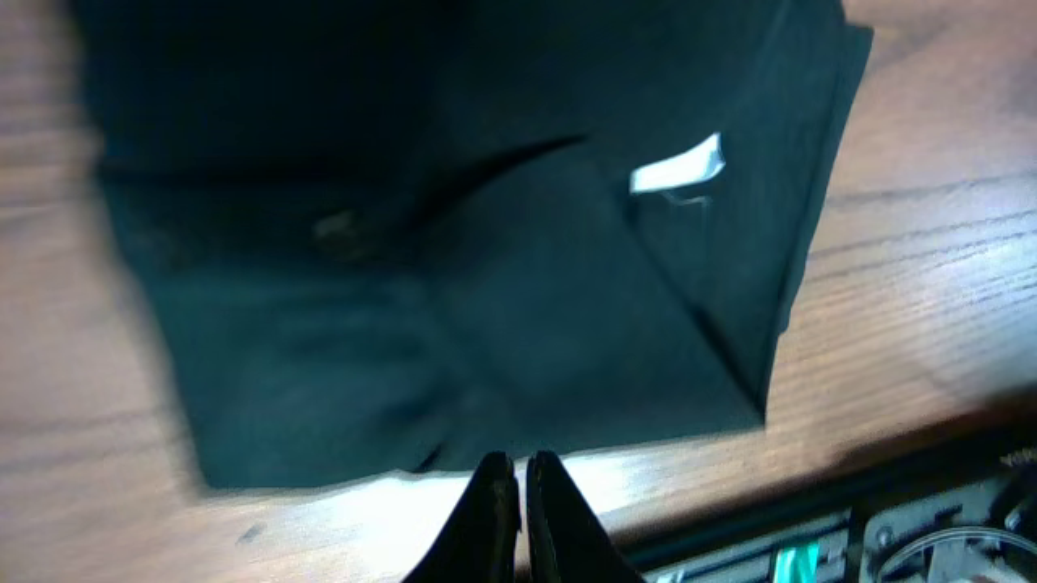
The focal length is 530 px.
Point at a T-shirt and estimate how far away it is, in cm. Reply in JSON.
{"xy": [454, 277], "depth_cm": 18.7}
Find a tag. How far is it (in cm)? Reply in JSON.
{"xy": [678, 167], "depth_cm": 18.9}
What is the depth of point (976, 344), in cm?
25.2
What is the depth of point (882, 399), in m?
0.25
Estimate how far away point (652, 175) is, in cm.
18.8
